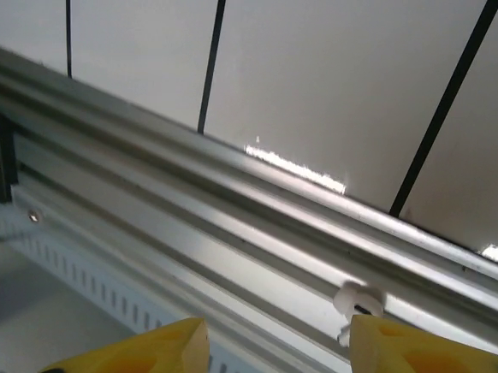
- Along the approach direction, how far must the gripper still advance to reach the aluminium rail seen at (168, 170)?
A) 11.2 cm
B) 20.7 cm
- A
- How far should the hand move laterally to line up with the aluminium rail seen at (168, 170)?
A) left: 6.0 cm
B) right: 6.0 cm
- A
